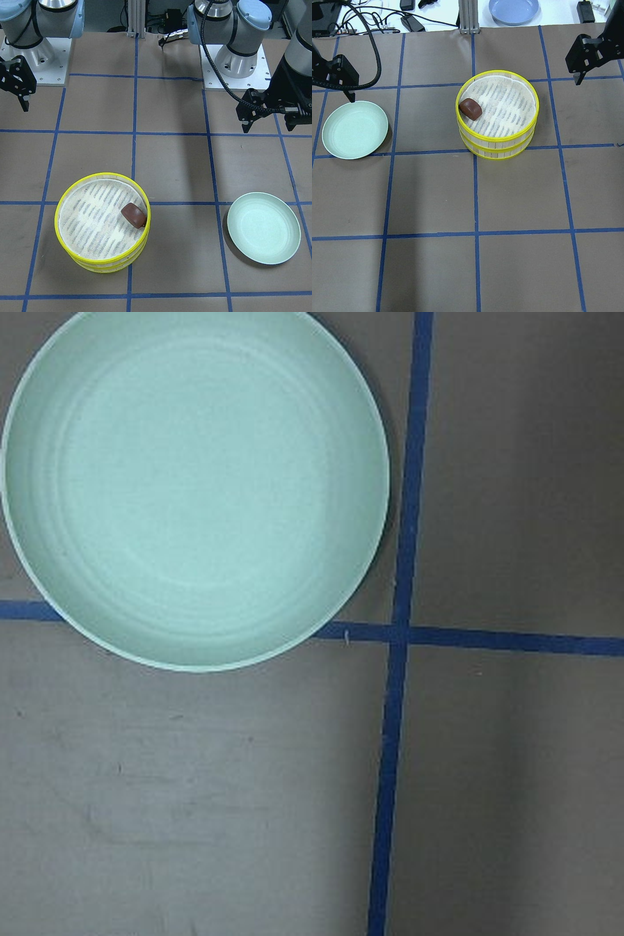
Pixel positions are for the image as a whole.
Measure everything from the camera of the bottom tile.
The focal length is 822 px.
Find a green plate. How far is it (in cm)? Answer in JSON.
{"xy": [196, 471], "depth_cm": 44.3}
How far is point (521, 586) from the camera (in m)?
0.454
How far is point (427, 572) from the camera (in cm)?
45.4
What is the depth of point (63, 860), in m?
0.478
